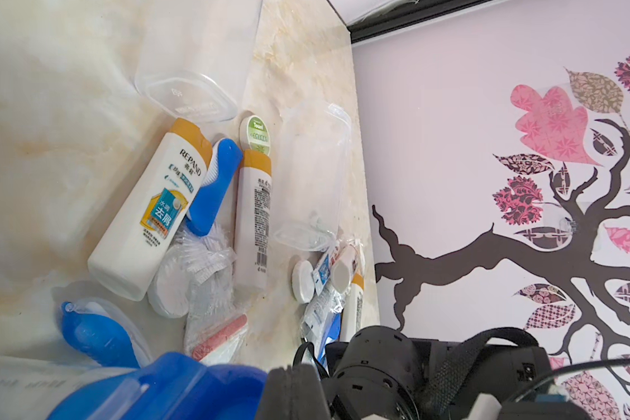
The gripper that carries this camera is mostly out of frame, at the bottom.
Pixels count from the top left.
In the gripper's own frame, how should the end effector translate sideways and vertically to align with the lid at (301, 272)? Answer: 1.9 cm right / 19.8 cm down
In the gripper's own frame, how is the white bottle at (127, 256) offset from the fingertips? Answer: 8.8 cm left / 4.2 cm down / 10.5 cm forward
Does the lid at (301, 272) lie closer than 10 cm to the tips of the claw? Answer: nope
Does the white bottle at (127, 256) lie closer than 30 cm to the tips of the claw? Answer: yep
